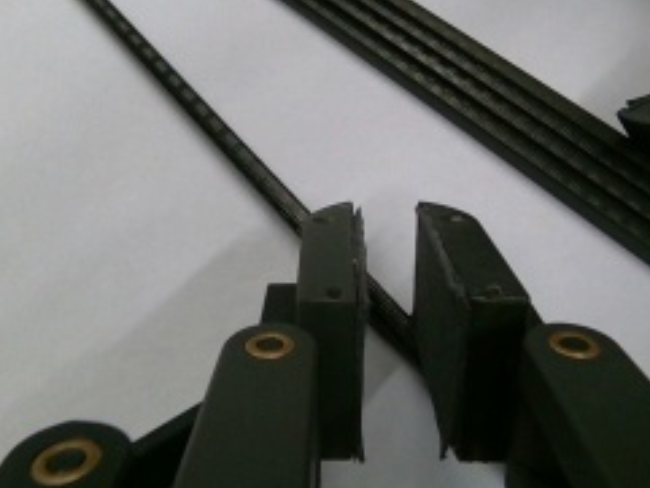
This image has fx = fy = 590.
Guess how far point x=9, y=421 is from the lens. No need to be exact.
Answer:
10 cm
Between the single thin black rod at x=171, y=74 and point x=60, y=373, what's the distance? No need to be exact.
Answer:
7 cm
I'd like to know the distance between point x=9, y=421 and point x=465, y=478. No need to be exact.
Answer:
8 cm
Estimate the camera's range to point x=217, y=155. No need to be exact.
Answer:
13 cm
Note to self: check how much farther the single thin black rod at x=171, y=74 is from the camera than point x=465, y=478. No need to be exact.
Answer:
3 cm
